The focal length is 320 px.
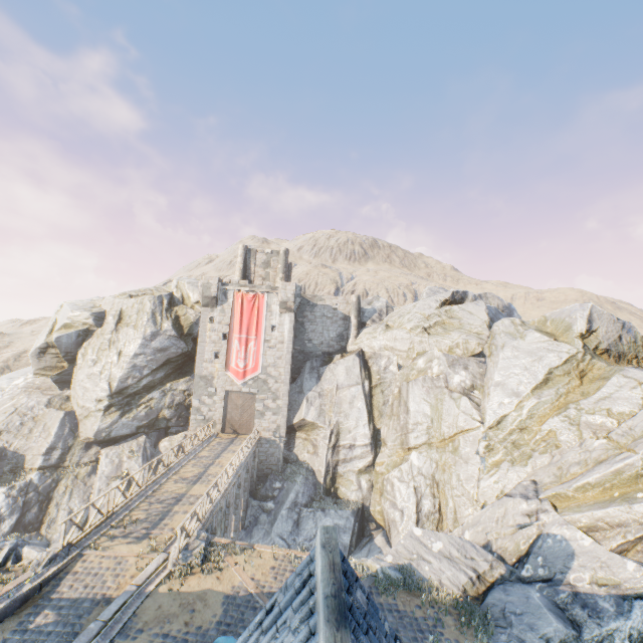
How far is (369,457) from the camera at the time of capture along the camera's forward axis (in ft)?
86.8

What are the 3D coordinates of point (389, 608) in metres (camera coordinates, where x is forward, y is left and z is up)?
(10.46, -2.21, -9.33)

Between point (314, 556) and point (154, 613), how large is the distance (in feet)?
35.5

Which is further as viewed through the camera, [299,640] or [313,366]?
[313,366]

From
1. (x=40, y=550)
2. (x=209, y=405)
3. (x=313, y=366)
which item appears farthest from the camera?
(x=313, y=366)

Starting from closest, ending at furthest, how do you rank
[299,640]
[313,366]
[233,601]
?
[299,640], [233,601], [313,366]

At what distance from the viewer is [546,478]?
16062mm

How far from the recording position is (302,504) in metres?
25.9

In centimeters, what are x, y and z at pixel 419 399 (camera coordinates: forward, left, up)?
(2481, -756, -601)

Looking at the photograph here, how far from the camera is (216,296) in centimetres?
3089

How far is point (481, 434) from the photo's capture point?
65.6 feet

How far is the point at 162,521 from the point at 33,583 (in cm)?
458

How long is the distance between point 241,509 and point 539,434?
877 inches

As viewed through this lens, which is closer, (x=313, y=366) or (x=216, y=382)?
(x=216, y=382)

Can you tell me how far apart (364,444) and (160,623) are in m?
19.6

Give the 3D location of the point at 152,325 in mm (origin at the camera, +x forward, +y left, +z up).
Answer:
(31469, 16570, -344)

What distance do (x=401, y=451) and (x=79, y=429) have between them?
96.6 feet

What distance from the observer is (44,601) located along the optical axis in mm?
10203

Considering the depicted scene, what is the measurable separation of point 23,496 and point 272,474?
19660 mm

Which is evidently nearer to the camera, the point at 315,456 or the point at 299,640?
the point at 299,640

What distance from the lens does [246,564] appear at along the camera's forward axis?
39.9 feet

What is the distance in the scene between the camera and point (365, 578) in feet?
38.5

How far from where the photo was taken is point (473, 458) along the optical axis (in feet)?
64.7
